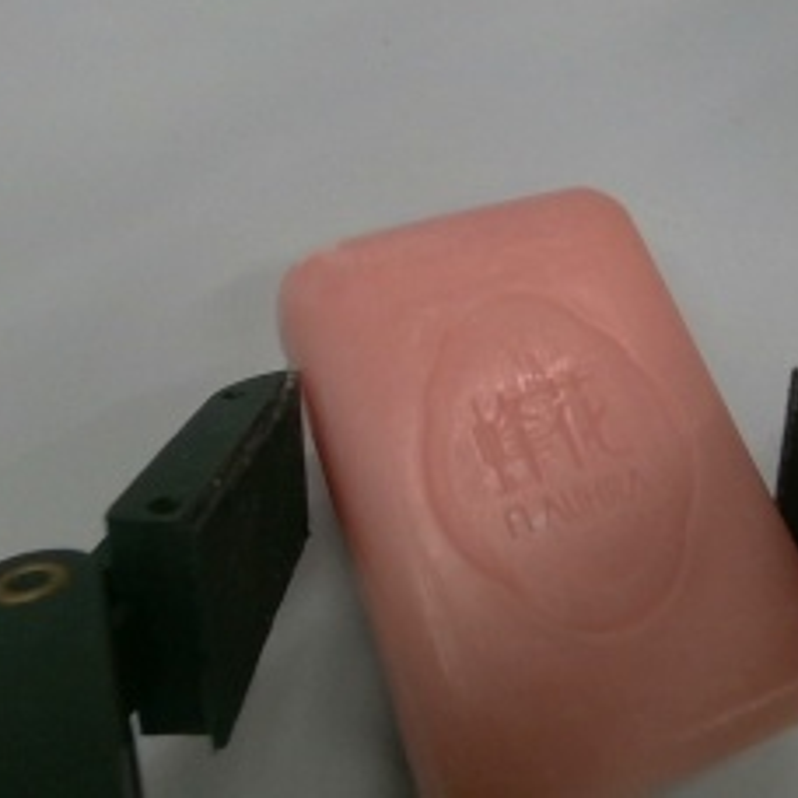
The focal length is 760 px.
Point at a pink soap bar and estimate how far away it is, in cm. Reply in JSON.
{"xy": [603, 628], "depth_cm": 8.5}
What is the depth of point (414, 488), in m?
0.09
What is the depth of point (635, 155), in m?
0.15
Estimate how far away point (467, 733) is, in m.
0.08
